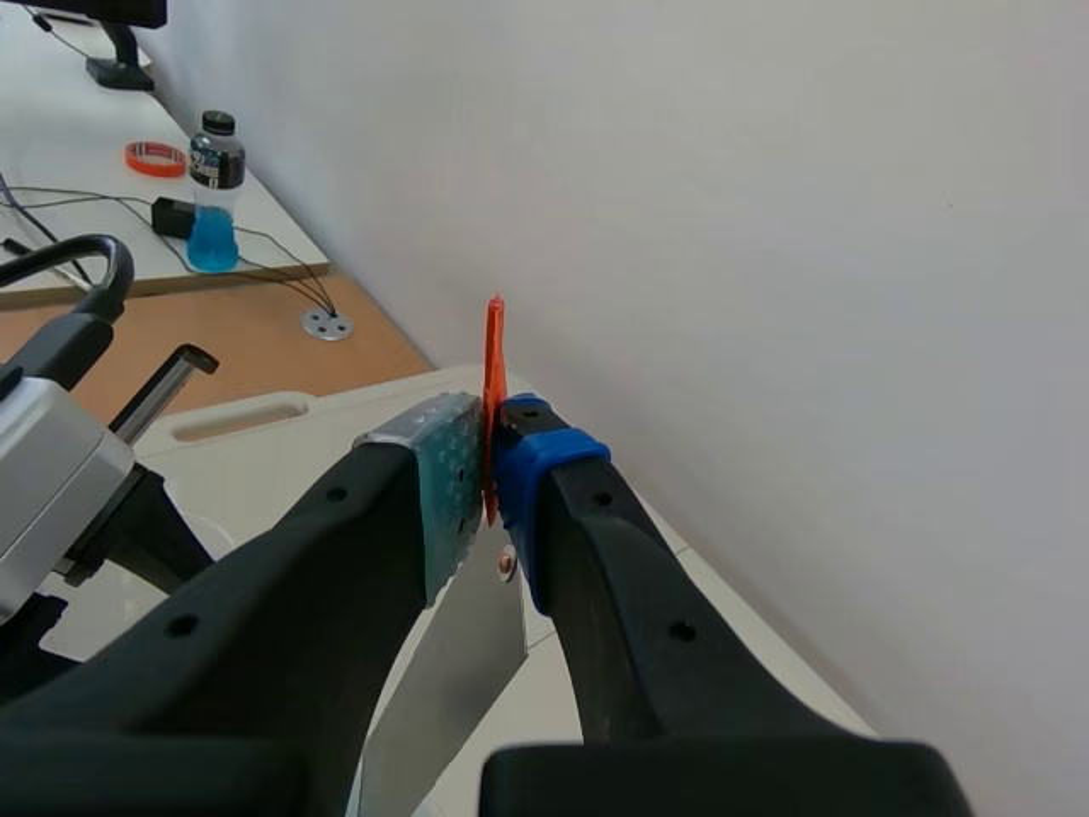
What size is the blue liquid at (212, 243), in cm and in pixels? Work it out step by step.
Real size: about 9.3 cm
Edges: (212, 208), (212, 271)
Size in the image = 271 - 208 = 63 px
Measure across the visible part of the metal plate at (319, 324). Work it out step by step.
Real size: about 7.3 cm
Edges: (302, 319), (351, 331)
Size in the image = sqrt((351 - 302)^2 + (331 - 319)^2) = 50 px
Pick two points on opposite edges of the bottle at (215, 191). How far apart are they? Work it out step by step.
Real size: about 22.6 cm
Edges: (214, 271), (217, 111)
Size in the image = sqrt((217 - 214)^2 + (271 - 111)^2) = 160 px
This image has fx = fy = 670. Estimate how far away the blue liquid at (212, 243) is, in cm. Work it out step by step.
Distance from the camera = focal length * real size / size in the image = 670 * 9.3 / 63 = 98.9 cm
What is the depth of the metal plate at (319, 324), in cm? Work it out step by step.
Distance from the camera = focal length * real size / size in the image = 670 * 7.3 / 50 = 97.8 cm
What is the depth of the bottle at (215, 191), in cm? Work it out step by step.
Distance from the camera = focal length * real size / size in the image = 670 * 22.6 / 160 = 94.6 cm
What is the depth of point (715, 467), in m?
0.697
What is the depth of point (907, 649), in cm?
59.3
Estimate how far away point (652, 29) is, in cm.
62.8
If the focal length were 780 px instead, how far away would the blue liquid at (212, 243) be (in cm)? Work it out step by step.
Distance from the camera = focal length * real size / size in the image = 780 * 9.3 / 63 = 115.1 cm
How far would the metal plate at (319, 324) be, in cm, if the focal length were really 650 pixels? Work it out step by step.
Distance from the camera = focal length * real size / size in the image = 650 * 7.3 / 50 = 94.9 cm
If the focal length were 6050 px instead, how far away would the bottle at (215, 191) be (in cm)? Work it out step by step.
Distance from the camera = focal length * real size / size in the image = 6050 * 22.6 / 160 = 854.6 cm
